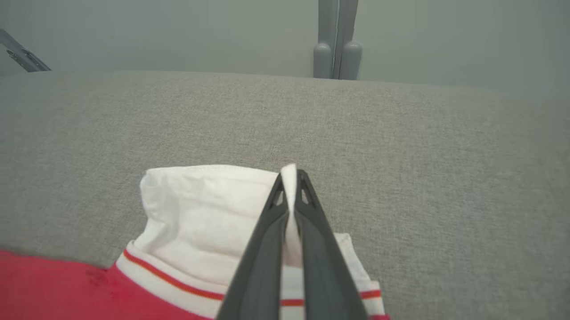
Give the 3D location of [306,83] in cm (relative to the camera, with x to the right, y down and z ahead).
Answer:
(2.2, -8.3, 24.2)

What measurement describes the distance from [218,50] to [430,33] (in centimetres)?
46.0

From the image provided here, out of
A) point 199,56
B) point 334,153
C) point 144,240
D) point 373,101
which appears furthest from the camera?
point 199,56

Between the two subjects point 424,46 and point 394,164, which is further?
point 424,46

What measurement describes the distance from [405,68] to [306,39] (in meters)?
0.230

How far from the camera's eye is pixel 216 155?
18.8cm

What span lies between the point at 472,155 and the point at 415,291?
0.120 metres

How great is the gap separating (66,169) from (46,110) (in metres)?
0.119

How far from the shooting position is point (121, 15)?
0.496 meters

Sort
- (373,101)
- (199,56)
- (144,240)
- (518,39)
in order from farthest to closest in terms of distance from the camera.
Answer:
(199,56)
(518,39)
(373,101)
(144,240)

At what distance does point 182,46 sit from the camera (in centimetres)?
54.2

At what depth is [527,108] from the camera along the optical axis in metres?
0.205

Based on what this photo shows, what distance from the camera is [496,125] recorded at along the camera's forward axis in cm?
19.3

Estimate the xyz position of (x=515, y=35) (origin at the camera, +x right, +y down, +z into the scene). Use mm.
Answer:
(423, -231, 383)

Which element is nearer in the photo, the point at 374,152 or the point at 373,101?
the point at 374,152

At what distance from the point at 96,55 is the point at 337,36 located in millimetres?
679

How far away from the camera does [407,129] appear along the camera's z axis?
0.638 feet

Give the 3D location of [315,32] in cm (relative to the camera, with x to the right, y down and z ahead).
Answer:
(6.2, -26.8, 45.9)

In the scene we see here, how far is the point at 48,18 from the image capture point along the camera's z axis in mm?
533

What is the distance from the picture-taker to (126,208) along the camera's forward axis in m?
0.167

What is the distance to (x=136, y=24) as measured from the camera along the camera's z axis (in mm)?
512

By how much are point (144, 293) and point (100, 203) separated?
0.095 metres

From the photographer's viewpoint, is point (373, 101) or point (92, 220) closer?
point (92, 220)
